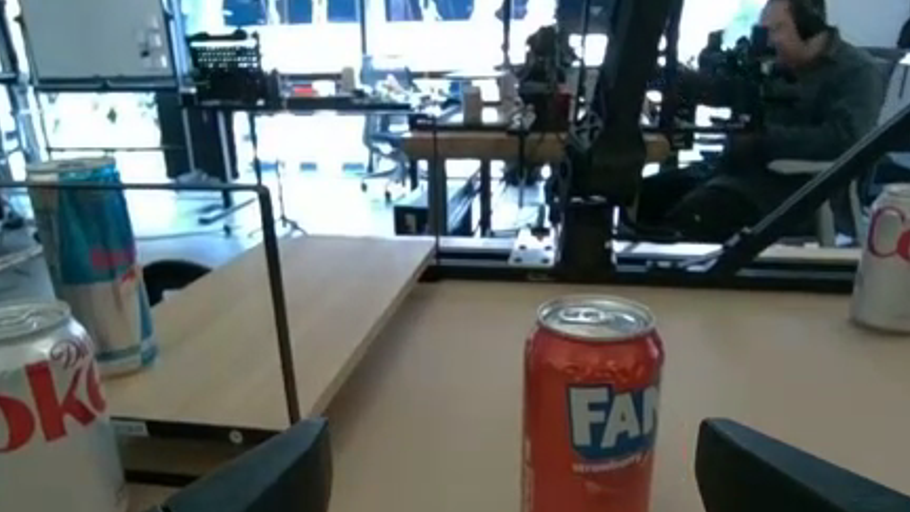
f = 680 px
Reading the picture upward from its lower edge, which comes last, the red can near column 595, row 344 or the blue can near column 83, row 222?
the blue can

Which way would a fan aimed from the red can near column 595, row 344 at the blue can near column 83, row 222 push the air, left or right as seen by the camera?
left

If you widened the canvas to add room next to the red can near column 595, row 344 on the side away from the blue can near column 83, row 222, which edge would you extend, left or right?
right

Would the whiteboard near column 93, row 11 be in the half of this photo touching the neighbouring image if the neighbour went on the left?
yes

